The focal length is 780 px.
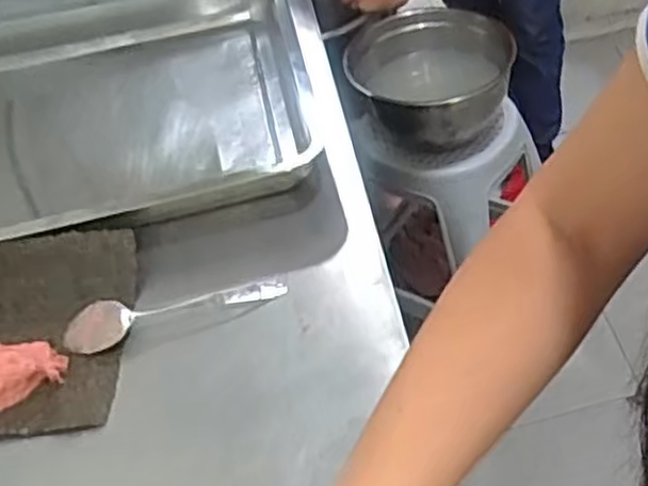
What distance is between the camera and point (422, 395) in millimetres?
357

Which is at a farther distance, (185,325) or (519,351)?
(185,325)

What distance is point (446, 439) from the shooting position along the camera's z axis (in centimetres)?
35.6

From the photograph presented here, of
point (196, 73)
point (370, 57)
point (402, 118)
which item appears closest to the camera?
point (196, 73)

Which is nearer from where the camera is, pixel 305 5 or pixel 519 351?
pixel 519 351

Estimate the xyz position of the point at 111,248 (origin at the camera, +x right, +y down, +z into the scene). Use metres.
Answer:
(-0.173, 0.006, 0.709)

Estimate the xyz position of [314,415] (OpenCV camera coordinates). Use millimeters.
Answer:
(-4, 126, 580)

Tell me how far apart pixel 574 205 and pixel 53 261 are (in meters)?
0.50

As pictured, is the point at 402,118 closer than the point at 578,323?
No

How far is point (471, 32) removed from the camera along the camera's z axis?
1302 millimetres

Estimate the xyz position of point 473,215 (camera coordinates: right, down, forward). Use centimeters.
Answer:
(25.3, -4.6, 129.3)

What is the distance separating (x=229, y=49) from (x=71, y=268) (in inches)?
14.74

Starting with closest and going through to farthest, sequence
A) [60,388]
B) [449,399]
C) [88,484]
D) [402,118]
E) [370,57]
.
[449,399], [88,484], [60,388], [402,118], [370,57]

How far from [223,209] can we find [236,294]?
0.409 feet

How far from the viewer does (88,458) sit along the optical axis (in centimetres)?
59.3

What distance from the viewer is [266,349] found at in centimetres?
63.2

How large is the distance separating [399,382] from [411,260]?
1.34 metres

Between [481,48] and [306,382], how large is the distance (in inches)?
34.56

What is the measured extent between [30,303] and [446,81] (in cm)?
86.4

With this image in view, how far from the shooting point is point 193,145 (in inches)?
36.02

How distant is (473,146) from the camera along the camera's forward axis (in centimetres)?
128.9

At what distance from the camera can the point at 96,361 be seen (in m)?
0.65

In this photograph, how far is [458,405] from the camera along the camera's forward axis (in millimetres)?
355
